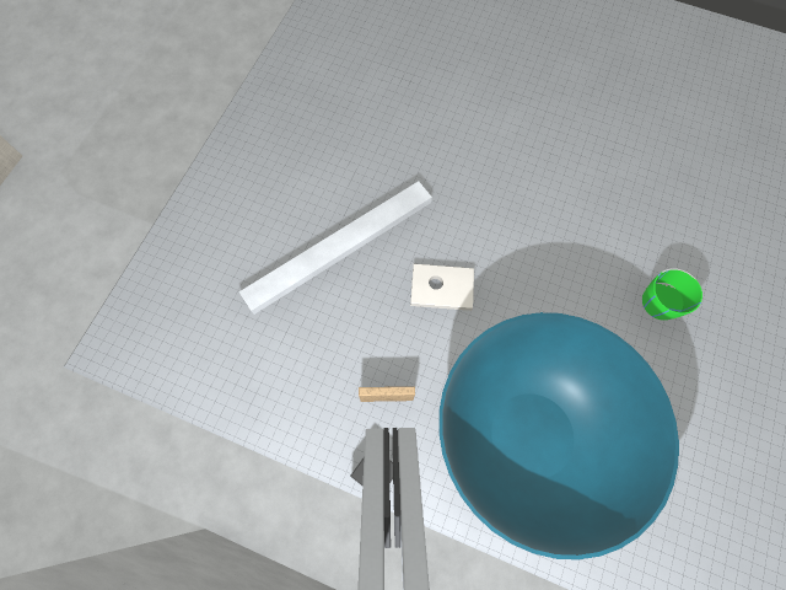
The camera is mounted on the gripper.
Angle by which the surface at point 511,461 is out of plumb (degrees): 89
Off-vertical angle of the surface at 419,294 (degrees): 90
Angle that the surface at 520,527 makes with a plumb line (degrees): 27
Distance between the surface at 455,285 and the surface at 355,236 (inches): 4.5
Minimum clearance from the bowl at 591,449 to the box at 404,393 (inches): 1.1
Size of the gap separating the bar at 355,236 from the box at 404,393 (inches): 5.0
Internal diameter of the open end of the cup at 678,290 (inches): 1.7
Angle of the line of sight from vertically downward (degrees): 20
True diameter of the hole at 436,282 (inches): 0.6
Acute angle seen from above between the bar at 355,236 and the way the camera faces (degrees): 53
